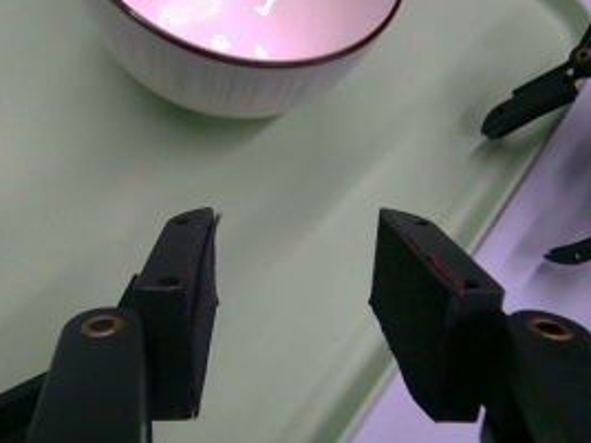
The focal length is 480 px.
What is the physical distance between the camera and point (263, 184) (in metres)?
0.209

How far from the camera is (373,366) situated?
19.1cm

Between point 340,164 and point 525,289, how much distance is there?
0.111 m

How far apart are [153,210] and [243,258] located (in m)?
0.041

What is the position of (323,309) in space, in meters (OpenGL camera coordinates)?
(0.011, -0.036, -0.196)

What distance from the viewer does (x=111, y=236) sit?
174mm

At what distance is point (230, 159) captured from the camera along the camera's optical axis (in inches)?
8.17

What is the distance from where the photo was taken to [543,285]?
25.2 cm

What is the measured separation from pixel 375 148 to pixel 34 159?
15.6cm

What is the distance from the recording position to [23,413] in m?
0.064

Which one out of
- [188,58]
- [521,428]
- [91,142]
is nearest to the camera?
[521,428]

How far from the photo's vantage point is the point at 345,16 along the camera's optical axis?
8.00 inches

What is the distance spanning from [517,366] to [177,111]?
17.5 cm

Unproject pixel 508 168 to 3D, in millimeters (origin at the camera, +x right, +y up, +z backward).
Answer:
(114, 29, -271)

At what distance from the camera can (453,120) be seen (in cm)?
27.5

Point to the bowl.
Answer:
(243, 29)

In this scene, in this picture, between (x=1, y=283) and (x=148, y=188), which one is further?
(x=148, y=188)

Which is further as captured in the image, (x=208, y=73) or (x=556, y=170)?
(x=556, y=170)
